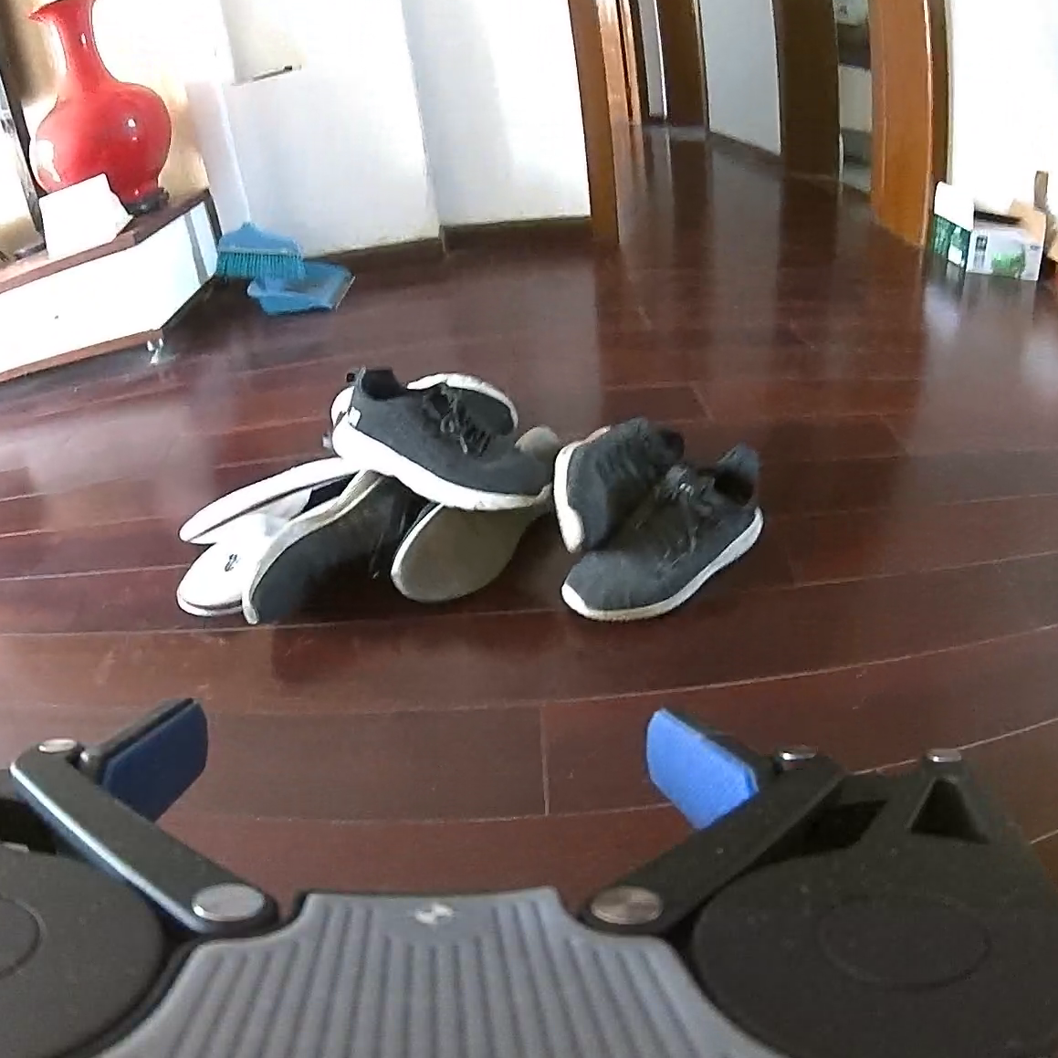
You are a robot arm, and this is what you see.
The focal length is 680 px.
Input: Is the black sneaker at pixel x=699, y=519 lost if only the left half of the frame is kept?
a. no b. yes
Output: b
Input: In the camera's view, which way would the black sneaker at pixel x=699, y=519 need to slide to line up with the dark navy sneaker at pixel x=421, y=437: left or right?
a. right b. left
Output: b
